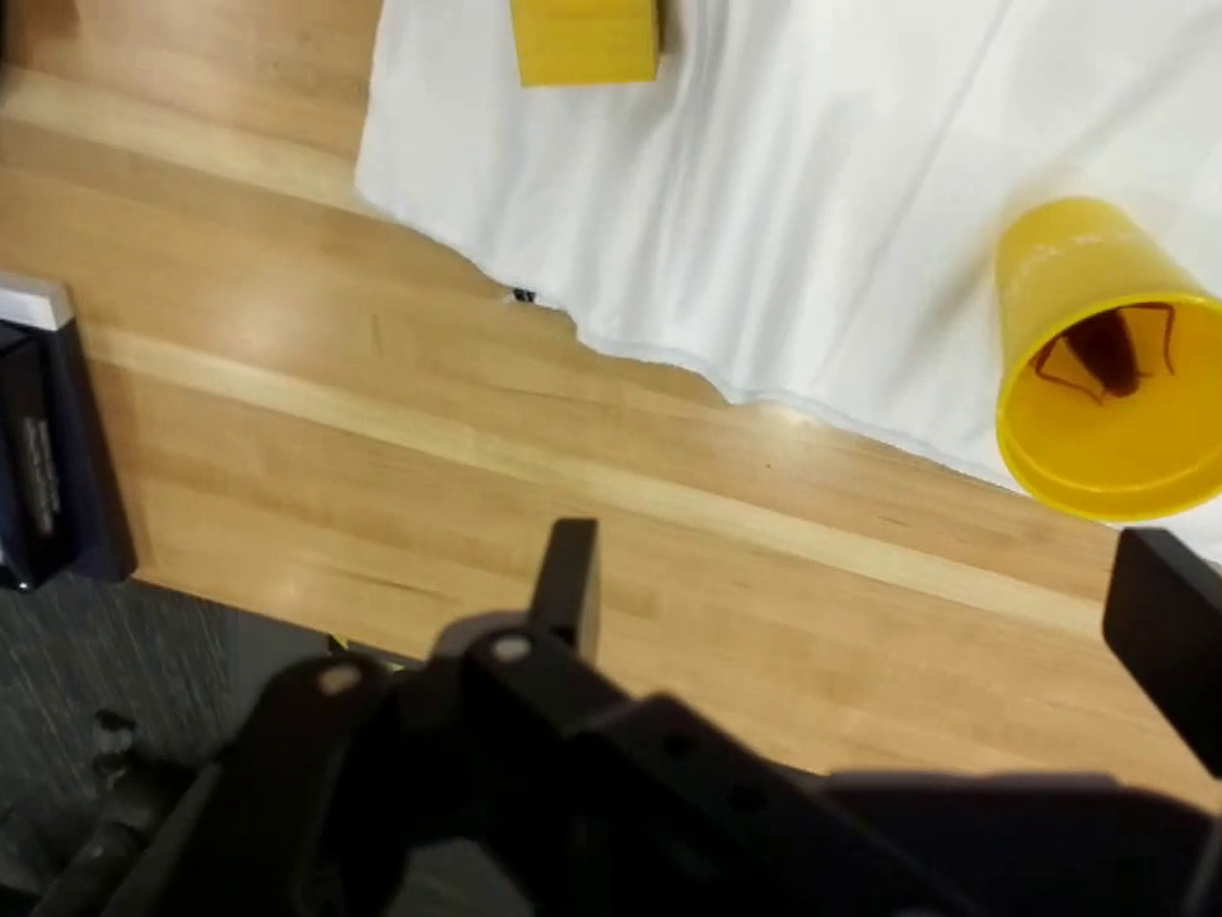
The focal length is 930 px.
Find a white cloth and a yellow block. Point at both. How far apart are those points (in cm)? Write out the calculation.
White cloth: at (754, 205), depth ~ 41.2 cm
Yellow block: at (589, 40), depth ~ 33.6 cm
Difference in the image plane ~ 7.5 cm
Depth difference = 41.2 - 33.6 = 7.6 cm
Distance = sqrt(difference in the image plane**2 + depth difference**2) = sqrt(7.5**2 + 7.6**2) = 10.7 cm
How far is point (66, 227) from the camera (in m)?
0.48
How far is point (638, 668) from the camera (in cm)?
59.7
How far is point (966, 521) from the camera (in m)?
0.49
